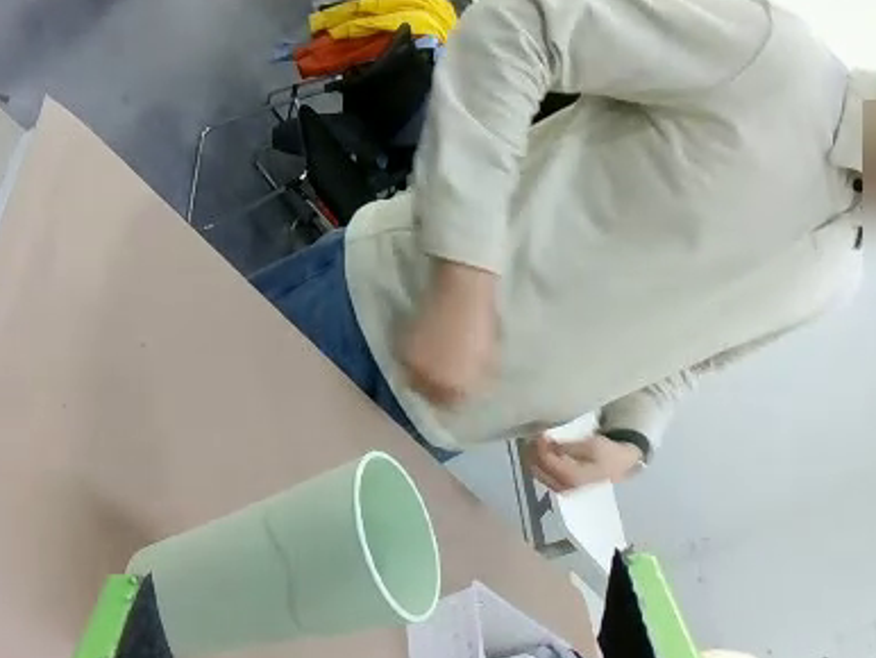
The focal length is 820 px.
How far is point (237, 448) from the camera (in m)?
0.596
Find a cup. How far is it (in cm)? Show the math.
Pixel: (287, 559)
Endpoints: (261, 500), (319, 635)
Span in the image = √((319 - 261)² + (635 - 500)²) = 147 px
Real span ≈ 7.5 cm
Distance = focal length · real span / span in the image = 820 · 7.5 / 147 = 41.8 cm
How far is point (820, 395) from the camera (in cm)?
322.7
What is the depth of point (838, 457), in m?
3.289
